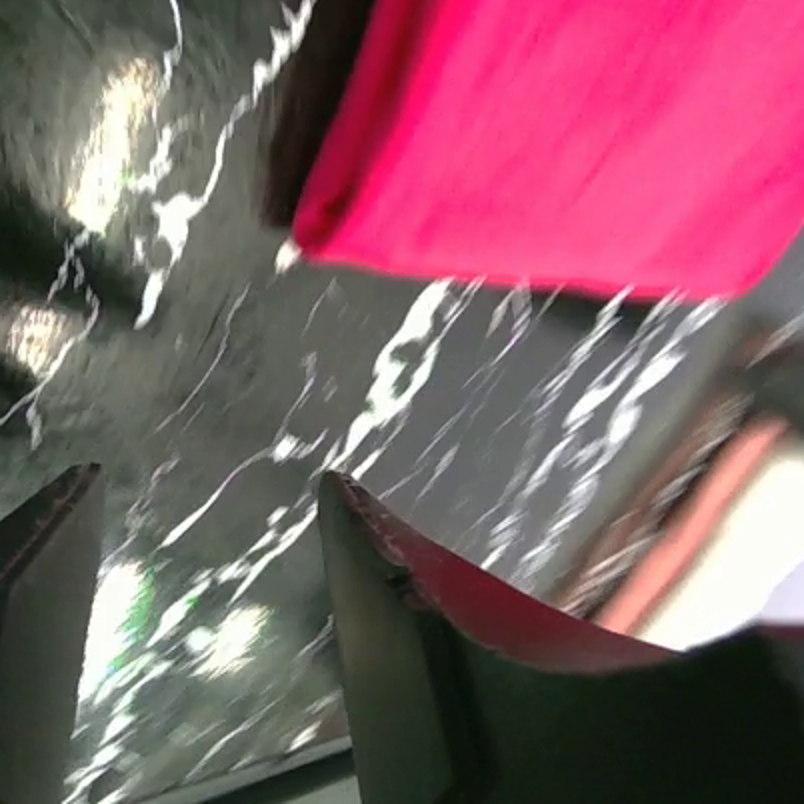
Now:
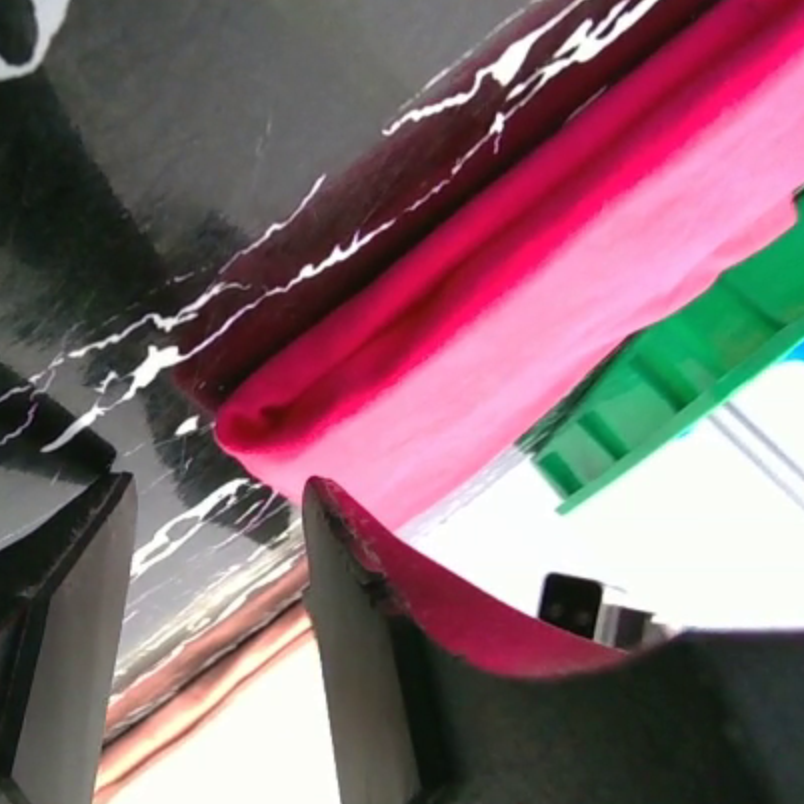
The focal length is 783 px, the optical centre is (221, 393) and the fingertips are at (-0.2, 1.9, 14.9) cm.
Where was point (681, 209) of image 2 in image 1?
out of view
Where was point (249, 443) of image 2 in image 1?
[328, 240]
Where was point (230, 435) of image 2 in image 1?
[312, 242]
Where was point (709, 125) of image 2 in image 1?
out of view
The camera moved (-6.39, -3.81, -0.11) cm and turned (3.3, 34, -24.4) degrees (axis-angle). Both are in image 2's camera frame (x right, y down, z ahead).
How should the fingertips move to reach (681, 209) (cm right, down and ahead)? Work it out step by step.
In image 1: out of view, so can't triangulate
Depth ≈ 18.3 cm
Right of the camera ≈ 10.9 cm
Down from the camera ≈ -4.4 cm
From the fingertips = (right, down, depth) - fingertips = (10.9, -4.4, 18.3) - (-0.2, 1.9, 14.9) = (11.1, -6.3, 3.4) cm
Between the fingers? no
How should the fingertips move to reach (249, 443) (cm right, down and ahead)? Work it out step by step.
In image 1: (328, 240)
Lens distortion: small
Corrected for the turn = (328, 240) rotated by (-3.3, -34, 24.4) degrees = (-96, 233)
Disparity in x = -96 - 249 = -345 px
Pixels from centre = -96 - 221 = -317 px
Depth = (focal length * move right - pixels from centre * move ahead) / disparity = (783 * (-6.39) - (-317) * (-0.11)) / (-345) = (-5003.37 - 34.87) / (-345) = -5038.24 / (-345) = 14.6 cm
Right of the camera = (x - centre x) * depth / focal length = (249 - 221) * 14.6 / 783 = 0.5 cm
Down from the camera = (y - centre y) * depth / focal length = (443 - 393) * 14.6 / 783 = 0.9 cm
From the fingertips = (right, down, depth) - fingertips = (0.5, 0.9, 14.6) - (-0.2, 1.9, 14.9) = (0.7, -1.0, -0.3) cm
Between the fingers? maybe
